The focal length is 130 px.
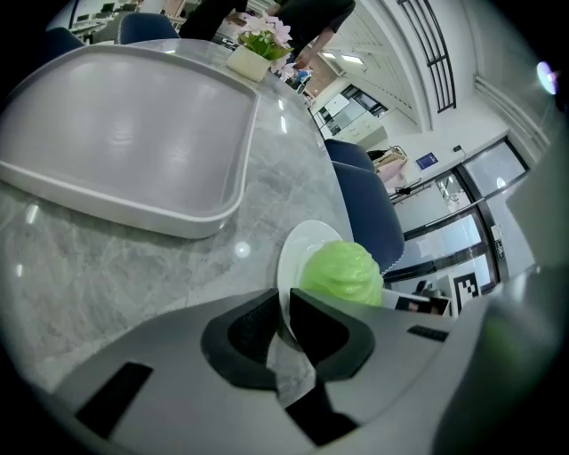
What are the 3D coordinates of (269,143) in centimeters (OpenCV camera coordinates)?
(-2.2, -13.2, 19.6)

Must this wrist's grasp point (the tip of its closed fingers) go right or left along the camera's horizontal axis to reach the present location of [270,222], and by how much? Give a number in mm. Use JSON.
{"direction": "left", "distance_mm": 21}

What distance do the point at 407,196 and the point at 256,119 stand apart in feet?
11.757

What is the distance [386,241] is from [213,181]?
1.180 ft

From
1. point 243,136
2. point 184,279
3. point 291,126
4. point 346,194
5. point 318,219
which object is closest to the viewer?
point 184,279

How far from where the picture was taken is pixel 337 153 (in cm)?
69.3

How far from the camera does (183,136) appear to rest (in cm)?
9.6

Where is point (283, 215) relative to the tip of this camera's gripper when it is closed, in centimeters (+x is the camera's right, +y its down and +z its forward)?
(-0.8, -6.5, 4.7)

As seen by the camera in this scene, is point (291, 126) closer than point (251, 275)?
No

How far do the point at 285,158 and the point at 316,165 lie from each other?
0.100 m

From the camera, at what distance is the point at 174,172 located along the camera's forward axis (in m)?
0.085

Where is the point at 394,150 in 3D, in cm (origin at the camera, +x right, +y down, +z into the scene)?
(238.8, -161.4, 219.1)

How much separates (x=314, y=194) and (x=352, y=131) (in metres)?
4.437

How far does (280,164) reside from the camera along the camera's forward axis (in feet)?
0.628

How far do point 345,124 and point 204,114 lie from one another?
5.479m

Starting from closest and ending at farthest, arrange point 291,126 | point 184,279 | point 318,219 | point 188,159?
point 184,279, point 188,159, point 318,219, point 291,126

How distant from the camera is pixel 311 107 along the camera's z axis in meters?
5.123

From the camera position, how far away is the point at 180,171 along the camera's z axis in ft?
0.289

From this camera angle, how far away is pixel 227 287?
0.299 feet

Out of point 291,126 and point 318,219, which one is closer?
point 318,219

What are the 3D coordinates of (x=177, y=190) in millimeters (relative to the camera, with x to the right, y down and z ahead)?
(-78, -26, 83)

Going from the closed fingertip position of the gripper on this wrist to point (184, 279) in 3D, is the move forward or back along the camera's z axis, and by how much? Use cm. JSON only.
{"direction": "back", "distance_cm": 3.6}

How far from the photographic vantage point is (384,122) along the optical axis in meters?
2.833

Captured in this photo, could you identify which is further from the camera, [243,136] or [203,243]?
[243,136]

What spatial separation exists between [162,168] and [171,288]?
8.8 cm

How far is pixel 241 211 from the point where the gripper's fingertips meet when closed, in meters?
0.083

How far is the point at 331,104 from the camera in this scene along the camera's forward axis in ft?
13.856
